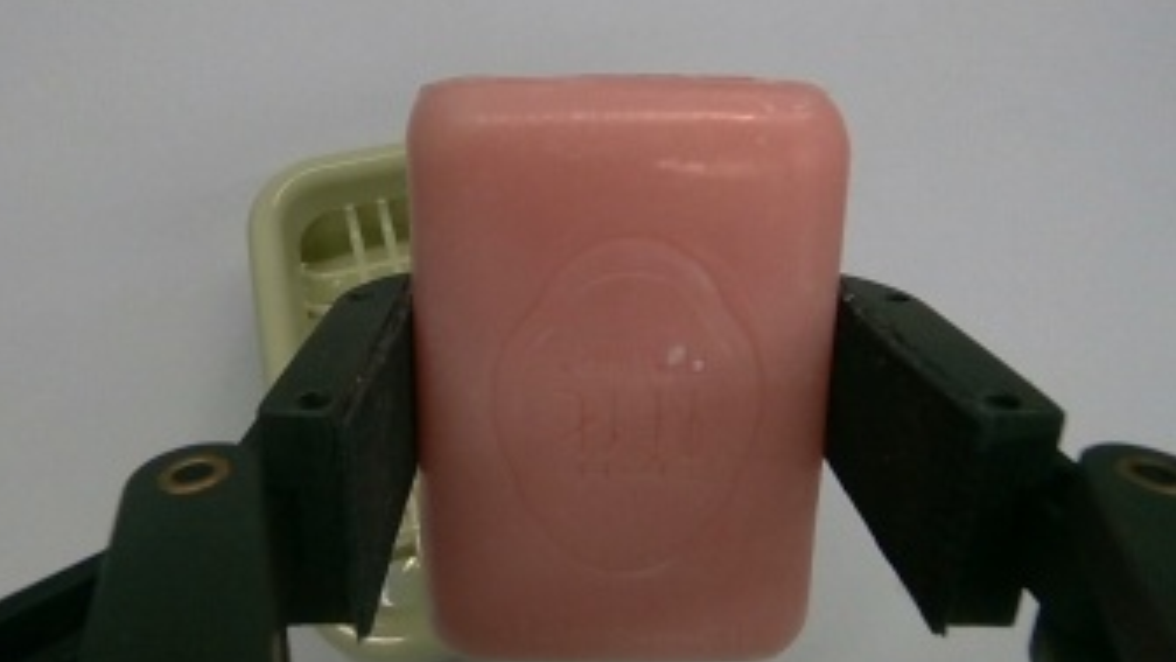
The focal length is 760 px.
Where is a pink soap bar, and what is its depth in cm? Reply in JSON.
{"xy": [628, 197], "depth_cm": 8.2}
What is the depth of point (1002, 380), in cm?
7.3
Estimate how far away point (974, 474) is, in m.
0.068
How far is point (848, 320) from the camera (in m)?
0.088
